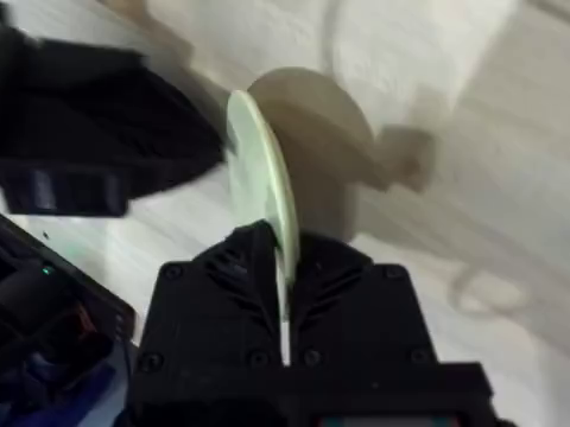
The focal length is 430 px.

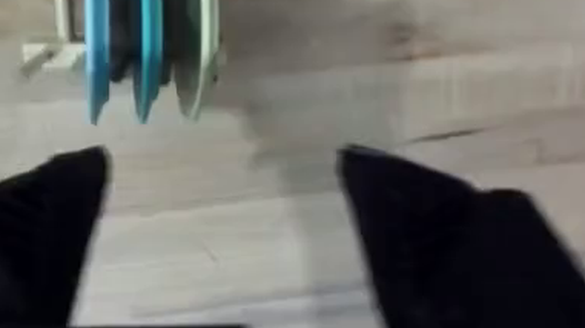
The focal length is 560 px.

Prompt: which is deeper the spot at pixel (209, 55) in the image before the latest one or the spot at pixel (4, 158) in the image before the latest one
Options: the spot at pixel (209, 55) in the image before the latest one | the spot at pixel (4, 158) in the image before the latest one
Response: the spot at pixel (209, 55) in the image before the latest one

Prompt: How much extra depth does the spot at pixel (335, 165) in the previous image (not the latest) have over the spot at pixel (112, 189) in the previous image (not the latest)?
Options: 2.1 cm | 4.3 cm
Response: 4.3 cm

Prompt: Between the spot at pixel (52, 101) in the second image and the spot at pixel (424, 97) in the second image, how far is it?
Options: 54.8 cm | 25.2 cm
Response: 25.2 cm

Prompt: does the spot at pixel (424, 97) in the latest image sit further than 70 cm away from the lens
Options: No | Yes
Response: No

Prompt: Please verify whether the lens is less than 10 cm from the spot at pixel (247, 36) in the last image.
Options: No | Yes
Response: No

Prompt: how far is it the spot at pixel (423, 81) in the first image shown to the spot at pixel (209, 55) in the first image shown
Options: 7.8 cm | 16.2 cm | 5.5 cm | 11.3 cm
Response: 11.3 cm

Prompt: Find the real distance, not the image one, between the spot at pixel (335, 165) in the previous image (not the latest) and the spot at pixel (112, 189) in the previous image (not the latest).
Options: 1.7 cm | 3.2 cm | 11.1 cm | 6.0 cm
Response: 11.1 cm

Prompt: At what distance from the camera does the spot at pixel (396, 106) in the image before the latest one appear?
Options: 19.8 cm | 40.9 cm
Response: 19.8 cm

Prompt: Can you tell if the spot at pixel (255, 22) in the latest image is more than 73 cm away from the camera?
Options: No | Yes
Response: No

